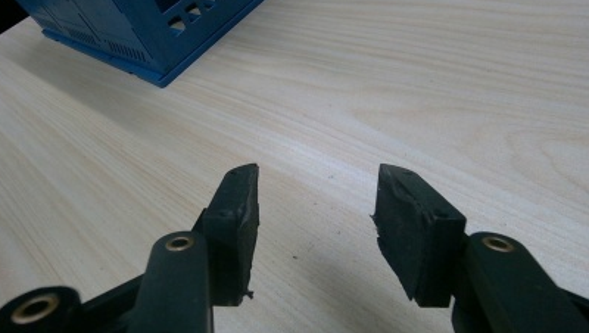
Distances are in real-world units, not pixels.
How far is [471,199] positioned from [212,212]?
0.380 ft

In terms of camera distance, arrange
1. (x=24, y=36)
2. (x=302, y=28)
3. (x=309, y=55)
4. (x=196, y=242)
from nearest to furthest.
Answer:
(x=196, y=242)
(x=309, y=55)
(x=302, y=28)
(x=24, y=36)

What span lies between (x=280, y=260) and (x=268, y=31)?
0.618ft

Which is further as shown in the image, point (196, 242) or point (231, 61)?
point (231, 61)

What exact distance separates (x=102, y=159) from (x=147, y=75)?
3.07 inches

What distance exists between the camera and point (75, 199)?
0.193 metres

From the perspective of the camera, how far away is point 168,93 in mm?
237

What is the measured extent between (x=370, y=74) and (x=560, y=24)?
0.361 ft

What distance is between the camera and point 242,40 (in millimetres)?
257

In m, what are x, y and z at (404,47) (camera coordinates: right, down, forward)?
(0.070, -0.076, 0.206)

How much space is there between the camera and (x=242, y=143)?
0.189 meters

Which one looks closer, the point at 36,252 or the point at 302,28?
the point at 36,252

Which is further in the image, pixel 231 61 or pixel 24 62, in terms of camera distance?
pixel 24 62

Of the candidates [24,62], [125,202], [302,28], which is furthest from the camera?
[24,62]

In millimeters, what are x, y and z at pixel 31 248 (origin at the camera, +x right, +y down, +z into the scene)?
(-149, 47, 178)

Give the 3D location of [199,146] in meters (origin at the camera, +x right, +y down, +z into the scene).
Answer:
(-0.058, -0.012, 0.196)

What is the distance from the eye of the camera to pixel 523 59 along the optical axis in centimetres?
17.7

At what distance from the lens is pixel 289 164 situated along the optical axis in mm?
172

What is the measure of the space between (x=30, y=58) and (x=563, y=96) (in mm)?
457

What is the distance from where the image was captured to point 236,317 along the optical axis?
0.131 metres

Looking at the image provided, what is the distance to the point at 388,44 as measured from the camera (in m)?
0.211

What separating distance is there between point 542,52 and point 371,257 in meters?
0.151

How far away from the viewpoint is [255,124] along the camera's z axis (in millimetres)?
196
